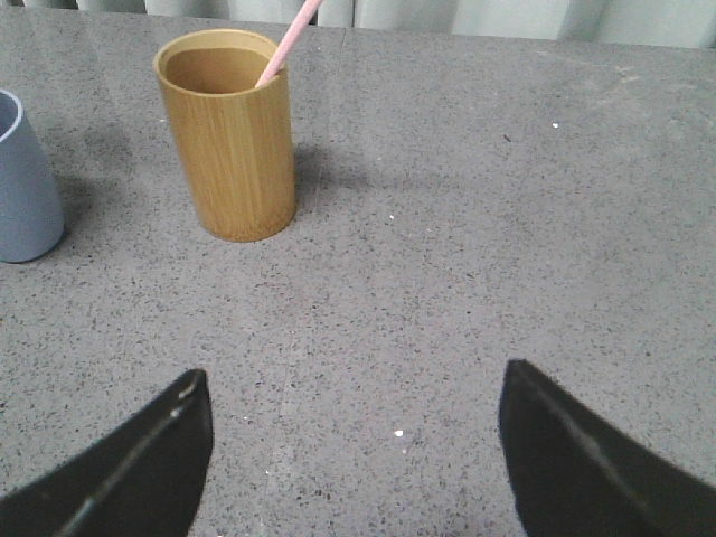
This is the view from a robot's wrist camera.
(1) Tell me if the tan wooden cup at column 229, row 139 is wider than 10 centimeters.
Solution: no
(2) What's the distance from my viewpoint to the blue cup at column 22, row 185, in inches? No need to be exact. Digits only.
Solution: 14
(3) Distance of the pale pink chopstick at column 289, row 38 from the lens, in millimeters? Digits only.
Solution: 313
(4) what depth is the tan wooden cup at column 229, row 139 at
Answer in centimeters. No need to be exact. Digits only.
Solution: 34
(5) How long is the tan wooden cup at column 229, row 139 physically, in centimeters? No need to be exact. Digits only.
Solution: 15
